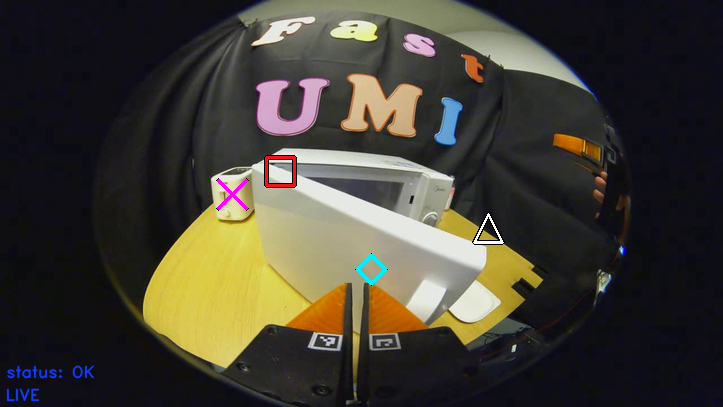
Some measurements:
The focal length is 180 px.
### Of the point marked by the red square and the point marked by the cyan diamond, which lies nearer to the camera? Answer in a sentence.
Looking at the point marked by the red square and the point marked by the cyan diamond, the camera sits closer to the point marked by the cyan diamond.

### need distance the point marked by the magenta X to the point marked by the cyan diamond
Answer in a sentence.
The estimated distance from the point marked by the cyan diamond to the point marked by the magenta X is 49.5 cm.

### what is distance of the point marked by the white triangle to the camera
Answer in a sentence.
In this image, the depth of the point marked by the white triangle is roughly 88.2 cm.

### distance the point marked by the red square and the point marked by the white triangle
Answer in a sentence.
The actual distance between the point marked by the red square and the point marked by the white triangle is close to 110.9 cm.

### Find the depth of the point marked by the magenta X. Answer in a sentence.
The camera is separated from the point marked by the magenta X by 43.4 cm.

